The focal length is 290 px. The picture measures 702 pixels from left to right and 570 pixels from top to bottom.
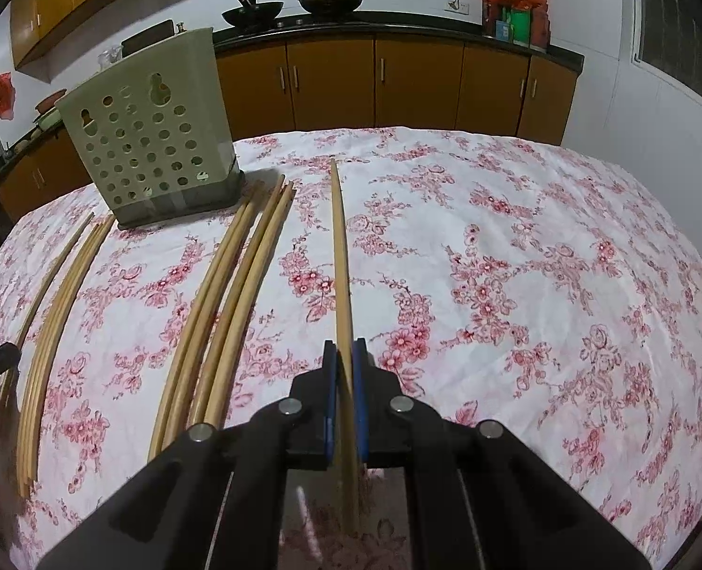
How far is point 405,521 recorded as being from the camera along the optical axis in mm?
84

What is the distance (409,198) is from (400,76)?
122.3cm

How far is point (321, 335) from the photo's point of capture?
14.1 centimetres

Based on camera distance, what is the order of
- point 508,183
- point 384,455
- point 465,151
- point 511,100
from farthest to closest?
1. point 511,100
2. point 465,151
3. point 508,183
4. point 384,455

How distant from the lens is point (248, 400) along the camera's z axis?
0.119 meters

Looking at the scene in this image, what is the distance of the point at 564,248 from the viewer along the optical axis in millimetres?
179

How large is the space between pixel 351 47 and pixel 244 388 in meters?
1.342

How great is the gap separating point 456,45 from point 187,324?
146.8 cm

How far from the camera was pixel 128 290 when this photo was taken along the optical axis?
0.523ft

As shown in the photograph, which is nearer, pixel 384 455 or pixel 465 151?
pixel 384 455

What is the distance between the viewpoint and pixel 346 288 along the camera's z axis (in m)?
0.156

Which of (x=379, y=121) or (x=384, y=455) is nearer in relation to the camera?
(x=384, y=455)

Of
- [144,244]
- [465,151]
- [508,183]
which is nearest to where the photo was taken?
[144,244]

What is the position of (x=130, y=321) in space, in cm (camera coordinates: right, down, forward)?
(-14.0, 2.4, 14.4)

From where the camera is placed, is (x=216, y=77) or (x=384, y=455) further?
(x=216, y=77)

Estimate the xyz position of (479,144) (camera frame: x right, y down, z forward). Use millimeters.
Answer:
(157, -169, 296)

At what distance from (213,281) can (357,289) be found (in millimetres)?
85

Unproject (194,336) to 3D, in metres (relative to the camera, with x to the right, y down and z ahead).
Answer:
(-0.082, 0.027, 0.135)

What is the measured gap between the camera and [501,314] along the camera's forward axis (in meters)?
0.145

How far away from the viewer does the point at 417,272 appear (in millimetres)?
166

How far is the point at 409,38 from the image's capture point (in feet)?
2.955

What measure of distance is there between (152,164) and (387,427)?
0.757ft

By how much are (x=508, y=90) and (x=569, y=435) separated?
5.225 feet
